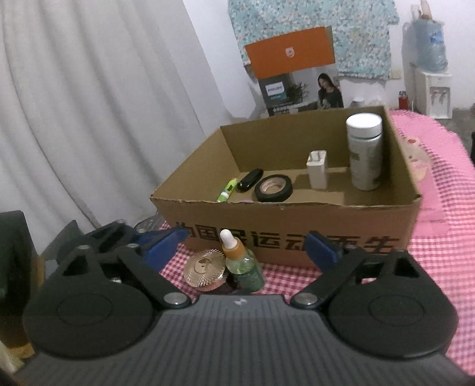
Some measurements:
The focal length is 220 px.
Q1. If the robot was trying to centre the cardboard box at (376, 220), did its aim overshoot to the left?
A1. Yes

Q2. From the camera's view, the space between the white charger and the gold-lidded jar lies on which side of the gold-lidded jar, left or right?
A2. Right

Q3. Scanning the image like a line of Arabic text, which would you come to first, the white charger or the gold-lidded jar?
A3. The white charger

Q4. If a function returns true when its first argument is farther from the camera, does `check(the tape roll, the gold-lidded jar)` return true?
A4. Yes

